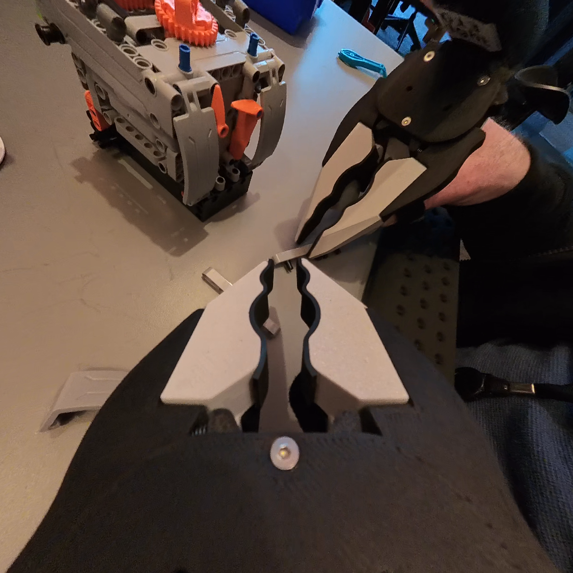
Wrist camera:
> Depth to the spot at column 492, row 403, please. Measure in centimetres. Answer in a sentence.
The camera depth at the spot at column 492, row 403 is 20.2 cm.
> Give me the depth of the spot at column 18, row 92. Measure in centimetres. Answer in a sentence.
The spot at column 18, row 92 sits 18.1 cm from the camera.
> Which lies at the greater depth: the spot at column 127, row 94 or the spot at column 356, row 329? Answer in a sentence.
Depth comparison of the spot at column 127, row 94 and the spot at column 356, row 329: the farther is the spot at column 127, row 94.
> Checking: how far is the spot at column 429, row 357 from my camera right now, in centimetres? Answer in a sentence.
The photo places the spot at column 429, row 357 at a depth of 20.4 cm.
